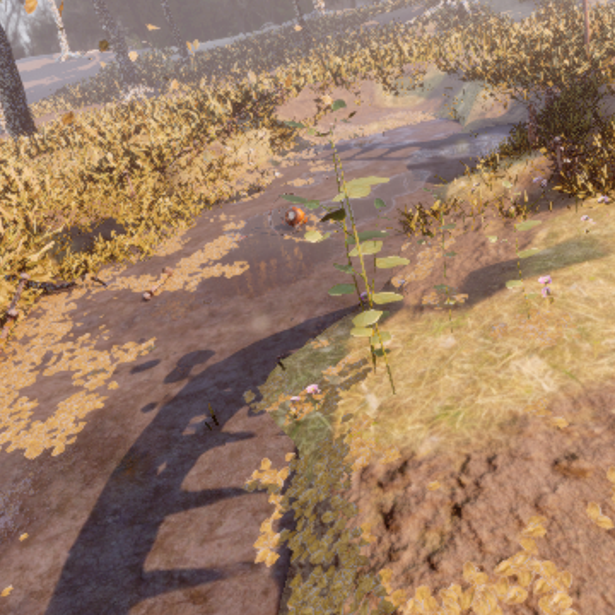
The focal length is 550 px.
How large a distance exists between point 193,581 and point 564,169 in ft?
29.3

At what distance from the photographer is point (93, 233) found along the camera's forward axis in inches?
600

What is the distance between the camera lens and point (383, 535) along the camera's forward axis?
15.3 feet

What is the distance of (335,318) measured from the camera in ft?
28.6

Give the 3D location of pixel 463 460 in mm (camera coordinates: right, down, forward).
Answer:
(1417, 1318, 4992)

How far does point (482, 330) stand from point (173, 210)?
11.6 m

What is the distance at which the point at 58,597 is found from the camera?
5687 millimetres

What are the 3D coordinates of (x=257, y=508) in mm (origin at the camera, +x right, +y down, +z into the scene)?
(-443, 1905, 5870)

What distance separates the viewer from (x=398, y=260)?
5789 mm

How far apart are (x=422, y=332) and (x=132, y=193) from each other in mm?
12958

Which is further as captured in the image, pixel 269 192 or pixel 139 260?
pixel 269 192

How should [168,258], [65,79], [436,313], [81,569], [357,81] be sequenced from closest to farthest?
[81,569], [436,313], [168,258], [357,81], [65,79]

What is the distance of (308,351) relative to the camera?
7896 millimetres

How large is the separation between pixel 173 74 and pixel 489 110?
43169 millimetres

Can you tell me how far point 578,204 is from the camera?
9.31 m

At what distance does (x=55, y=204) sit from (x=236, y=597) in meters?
13.8

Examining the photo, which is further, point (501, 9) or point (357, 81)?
point (501, 9)

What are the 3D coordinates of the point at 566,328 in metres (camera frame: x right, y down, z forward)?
(3.00, 0.23, 6.09)

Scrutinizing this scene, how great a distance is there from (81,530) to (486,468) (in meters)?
4.17

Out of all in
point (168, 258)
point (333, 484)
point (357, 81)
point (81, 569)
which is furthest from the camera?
point (357, 81)

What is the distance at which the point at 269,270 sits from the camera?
1112 centimetres

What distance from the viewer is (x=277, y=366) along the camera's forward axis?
795cm

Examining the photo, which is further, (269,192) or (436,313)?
(269,192)
